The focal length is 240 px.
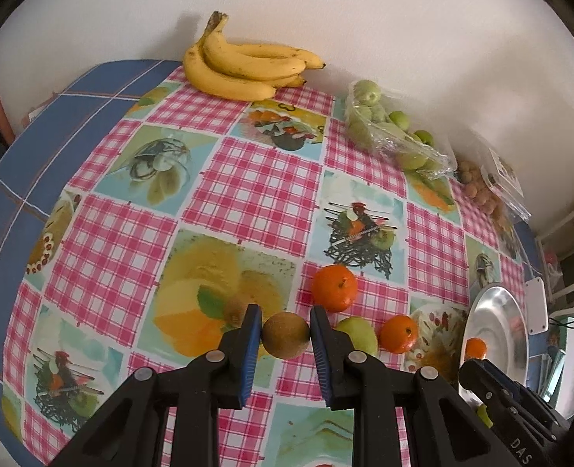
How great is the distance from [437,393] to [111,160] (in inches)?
13.05

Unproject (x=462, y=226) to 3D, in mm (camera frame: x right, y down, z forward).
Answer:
(272, -16, 300)

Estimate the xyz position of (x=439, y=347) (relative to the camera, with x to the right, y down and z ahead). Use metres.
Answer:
(0.173, 0.125, 0.207)

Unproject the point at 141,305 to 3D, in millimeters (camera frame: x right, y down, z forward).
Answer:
(-120, 57, 165)

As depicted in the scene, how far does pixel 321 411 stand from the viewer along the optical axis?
157 mm

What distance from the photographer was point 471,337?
0.721 ft

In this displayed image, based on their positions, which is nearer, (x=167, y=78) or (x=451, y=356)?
(x=451, y=356)

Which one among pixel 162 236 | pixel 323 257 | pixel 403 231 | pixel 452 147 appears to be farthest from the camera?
pixel 452 147

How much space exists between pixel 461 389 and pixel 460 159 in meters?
0.433

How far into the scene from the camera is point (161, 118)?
0.261 meters

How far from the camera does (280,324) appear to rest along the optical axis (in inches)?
4.31

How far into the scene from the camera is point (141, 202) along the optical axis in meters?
0.204

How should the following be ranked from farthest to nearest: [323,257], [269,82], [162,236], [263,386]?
[269,82] → [323,257] → [162,236] → [263,386]

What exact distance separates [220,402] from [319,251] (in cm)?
17.8

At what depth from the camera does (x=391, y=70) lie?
1.011ft

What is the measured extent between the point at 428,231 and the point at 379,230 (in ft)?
0.272

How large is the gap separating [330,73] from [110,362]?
1.590ft

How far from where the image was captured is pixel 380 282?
0.739 ft

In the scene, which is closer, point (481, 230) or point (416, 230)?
point (416, 230)

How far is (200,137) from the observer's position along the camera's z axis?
10.09 inches

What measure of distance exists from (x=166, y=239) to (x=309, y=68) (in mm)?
327

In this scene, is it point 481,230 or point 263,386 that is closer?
point 263,386

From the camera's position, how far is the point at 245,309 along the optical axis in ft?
0.608
